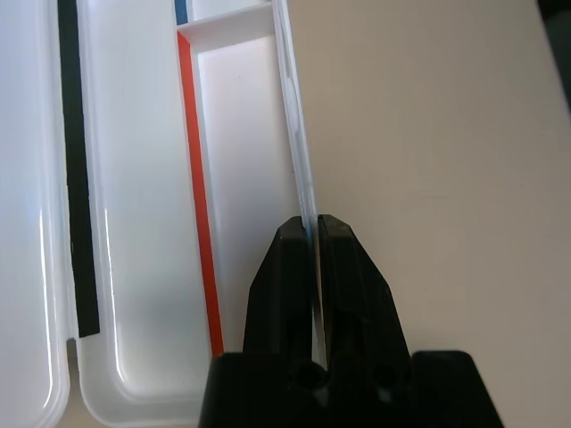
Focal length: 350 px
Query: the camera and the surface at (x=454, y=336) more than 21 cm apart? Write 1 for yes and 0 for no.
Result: 0
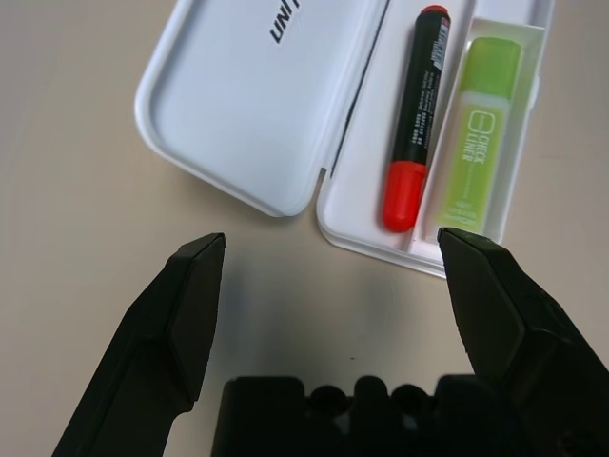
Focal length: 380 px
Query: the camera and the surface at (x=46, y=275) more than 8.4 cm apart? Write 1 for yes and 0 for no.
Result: 1
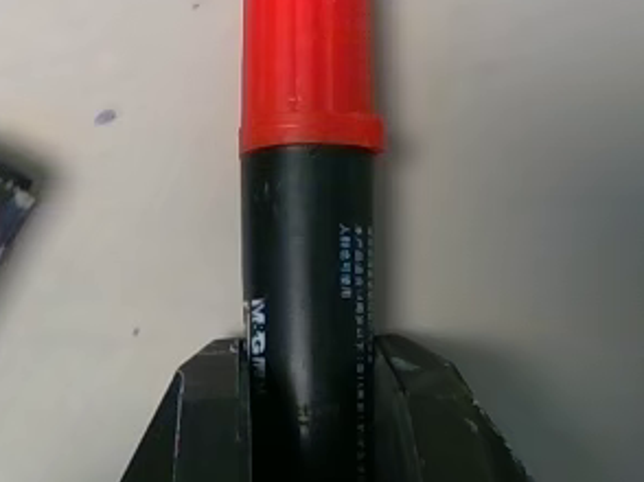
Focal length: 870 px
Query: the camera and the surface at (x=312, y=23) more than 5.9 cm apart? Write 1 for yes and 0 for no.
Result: 1
